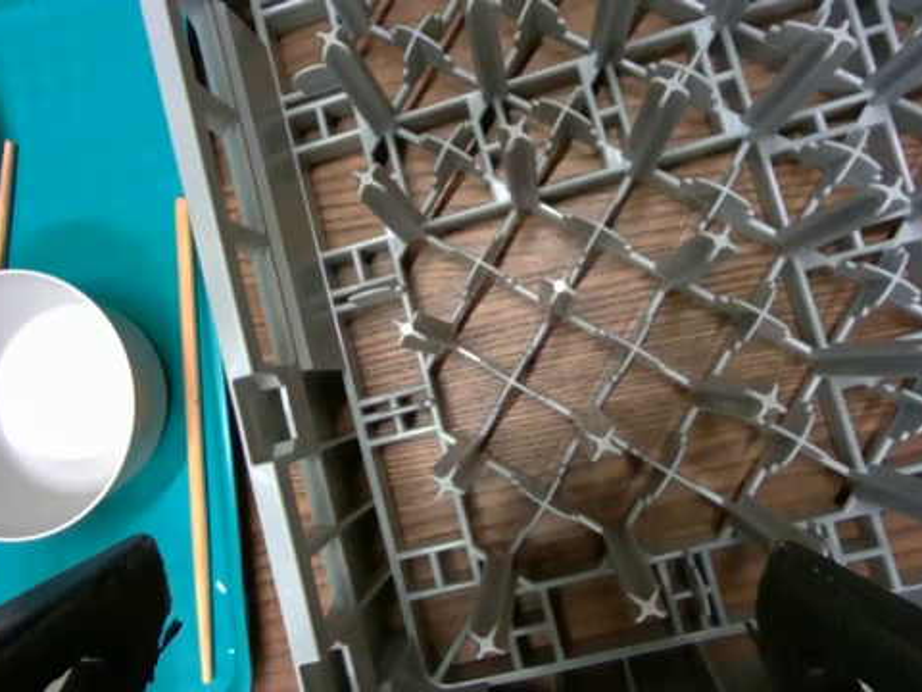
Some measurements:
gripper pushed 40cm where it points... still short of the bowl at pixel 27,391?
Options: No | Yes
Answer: No
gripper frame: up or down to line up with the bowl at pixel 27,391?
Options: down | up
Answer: down
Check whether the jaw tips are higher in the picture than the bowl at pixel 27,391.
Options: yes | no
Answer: no
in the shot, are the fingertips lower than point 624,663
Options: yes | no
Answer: no
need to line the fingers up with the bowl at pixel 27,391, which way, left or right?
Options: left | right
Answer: left
